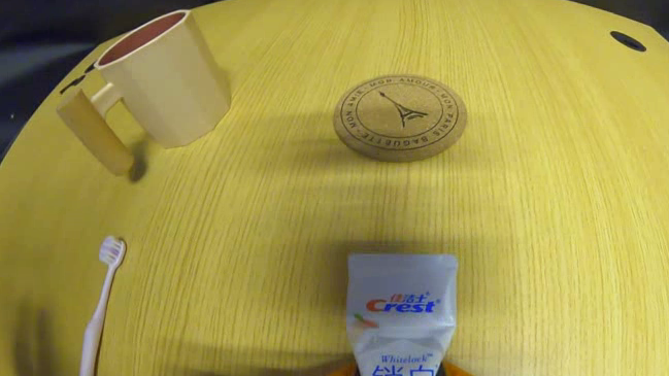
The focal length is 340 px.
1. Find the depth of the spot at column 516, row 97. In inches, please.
It's about 9.2 inches away.
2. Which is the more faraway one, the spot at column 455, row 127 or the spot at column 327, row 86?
Looks like the spot at column 327, row 86.
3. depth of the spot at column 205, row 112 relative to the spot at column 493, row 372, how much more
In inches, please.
Estimated 5.1 inches.
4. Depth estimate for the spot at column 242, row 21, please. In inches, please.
Its depth is about 16.1 inches.
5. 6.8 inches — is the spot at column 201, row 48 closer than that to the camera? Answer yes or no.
No.
